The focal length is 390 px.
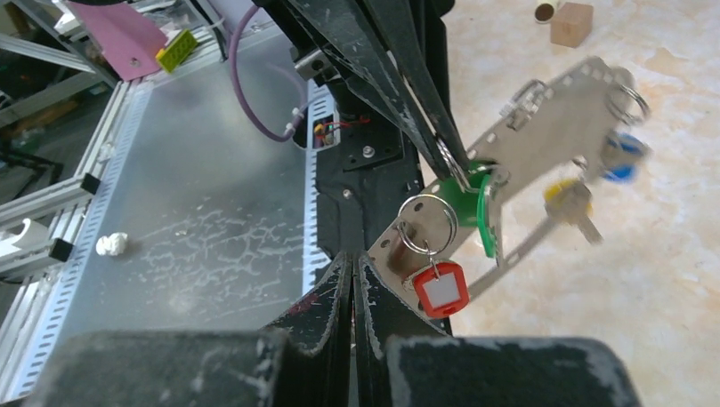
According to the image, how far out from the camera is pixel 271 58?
24.77 inches

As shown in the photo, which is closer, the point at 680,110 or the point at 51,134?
the point at 680,110

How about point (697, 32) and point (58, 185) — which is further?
point (58, 185)

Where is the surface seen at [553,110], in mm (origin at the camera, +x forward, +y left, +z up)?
(134, -68, 33)

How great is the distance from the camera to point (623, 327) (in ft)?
0.85

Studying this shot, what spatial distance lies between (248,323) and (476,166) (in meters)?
0.31

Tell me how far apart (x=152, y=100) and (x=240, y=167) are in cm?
34.2

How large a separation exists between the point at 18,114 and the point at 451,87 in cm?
355.9

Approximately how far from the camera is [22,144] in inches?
115.82

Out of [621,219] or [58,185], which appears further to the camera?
[58,185]

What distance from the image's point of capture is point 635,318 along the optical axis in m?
0.26

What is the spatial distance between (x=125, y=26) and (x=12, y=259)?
45.5 cm

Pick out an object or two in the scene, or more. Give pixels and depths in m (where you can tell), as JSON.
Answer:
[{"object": "yellow tag", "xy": [566, 198]}, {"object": "blue tag", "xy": [625, 155]}, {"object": "green tag", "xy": [484, 222], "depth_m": 0.137}, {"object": "keyring", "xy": [519, 115]}, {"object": "red tag", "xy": [440, 289]}]

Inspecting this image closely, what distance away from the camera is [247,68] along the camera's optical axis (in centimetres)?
64.1

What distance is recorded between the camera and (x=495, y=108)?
40.2 centimetres

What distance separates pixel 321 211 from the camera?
412mm

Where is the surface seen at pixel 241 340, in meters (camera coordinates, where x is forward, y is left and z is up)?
(0.033, 0.010, -0.012)

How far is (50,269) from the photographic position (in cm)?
54.5
